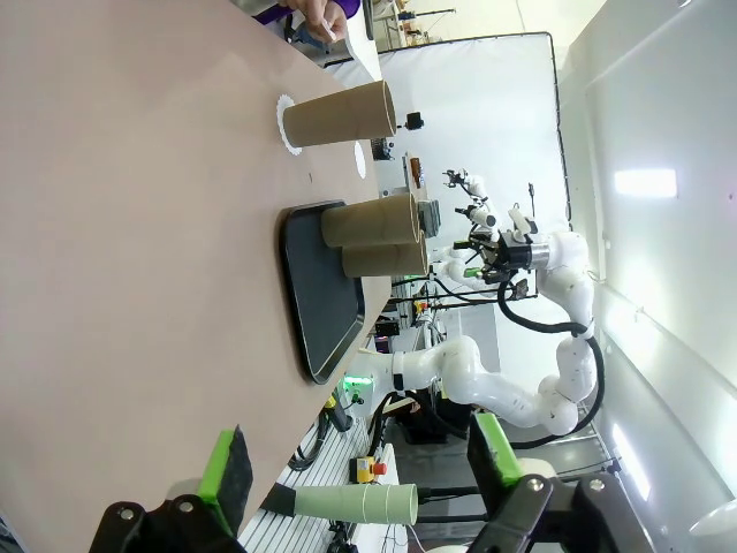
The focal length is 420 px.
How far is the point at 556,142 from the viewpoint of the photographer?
3334mm

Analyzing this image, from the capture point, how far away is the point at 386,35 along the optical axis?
138.80 inches

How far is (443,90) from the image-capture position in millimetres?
3304

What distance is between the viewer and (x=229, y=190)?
1.409ft

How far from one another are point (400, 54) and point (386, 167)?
40.26 inches

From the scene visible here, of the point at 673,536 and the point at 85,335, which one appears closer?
the point at 85,335

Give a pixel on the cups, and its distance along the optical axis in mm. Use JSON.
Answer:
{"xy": [369, 219], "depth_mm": 668}

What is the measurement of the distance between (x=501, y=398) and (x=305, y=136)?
816 millimetres

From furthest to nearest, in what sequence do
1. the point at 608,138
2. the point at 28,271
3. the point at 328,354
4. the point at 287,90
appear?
the point at 608,138 > the point at 328,354 > the point at 287,90 > the point at 28,271

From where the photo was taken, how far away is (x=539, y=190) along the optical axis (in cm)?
349.1

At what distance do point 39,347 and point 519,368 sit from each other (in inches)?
160.63

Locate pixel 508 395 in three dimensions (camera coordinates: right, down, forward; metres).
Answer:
(0.378, 0.302, 1.031)

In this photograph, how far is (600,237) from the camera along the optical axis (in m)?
3.73

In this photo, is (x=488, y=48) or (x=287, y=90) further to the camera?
(x=488, y=48)

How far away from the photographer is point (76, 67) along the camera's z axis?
0.720ft

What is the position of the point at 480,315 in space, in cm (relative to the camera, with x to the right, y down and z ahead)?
(78.6, 23.0, 276.4)

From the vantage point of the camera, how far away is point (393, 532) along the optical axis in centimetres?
130.5

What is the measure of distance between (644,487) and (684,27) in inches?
132.33
